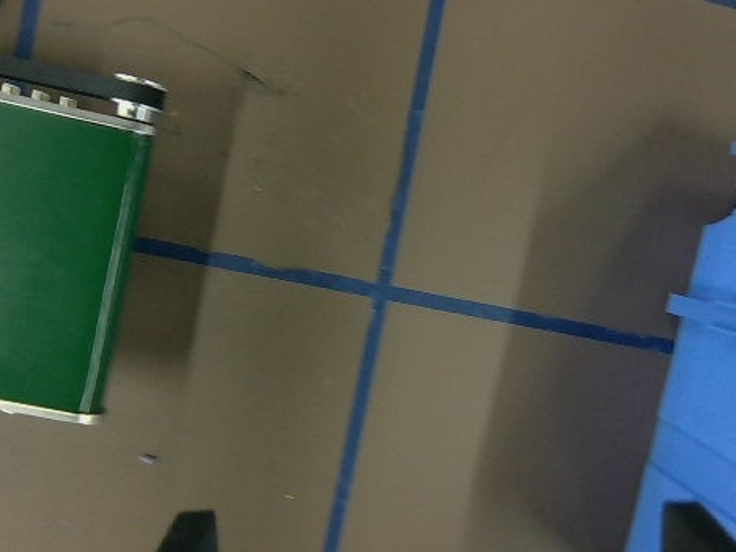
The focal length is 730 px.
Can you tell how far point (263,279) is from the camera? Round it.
0.46 m
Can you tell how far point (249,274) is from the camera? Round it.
0.46 m
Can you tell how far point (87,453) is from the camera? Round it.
0.46 m
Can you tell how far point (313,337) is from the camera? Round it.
0.47 m
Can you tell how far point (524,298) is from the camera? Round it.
0.49 m
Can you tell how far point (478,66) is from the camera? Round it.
0.47 m
